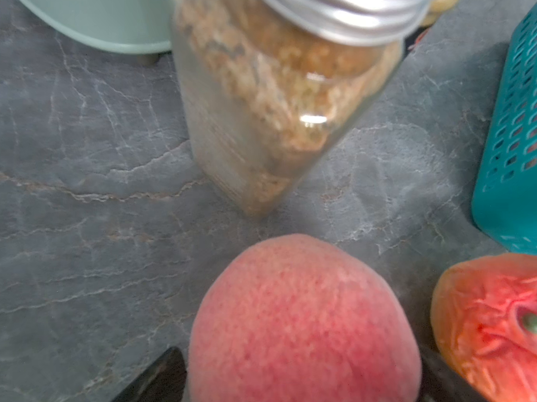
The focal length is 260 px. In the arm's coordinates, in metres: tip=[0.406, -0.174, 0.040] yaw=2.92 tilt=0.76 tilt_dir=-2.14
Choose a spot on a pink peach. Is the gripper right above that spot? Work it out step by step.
Pink peach: at (301, 337)
Going straight down, the gripper lands at: (295, 357)
Offset right in the picture ≈ -0.010 m, after correcting for the viewing angle (in raw pixels, the point is right of the landing spot)
Offset up in the picture ≈ 0.013 m
Picture right, in the arm's axes = (cos(yaw), sin(yaw)) = (cos(2.92), sin(2.92)) = (-0.976, 0.220)
Picture up, in the arm's axes = (-sin(yaw), cos(yaw)) = (-0.220, -0.976)
Move = offset right × picture right + offset up × picture up = -0.010 × (-0.976, 0.220) + 0.013 × (-0.220, -0.976) = (0.007, -0.015) m
Goal = tip + move = (0.406, -0.174) + (0.007, -0.015) = (0.413, -0.189) m
Length of the move = √(0.007² + (-0.015)²) = 0.017 m
Lined up (within 0.02 m)? 0.017 < 0.02, so yes
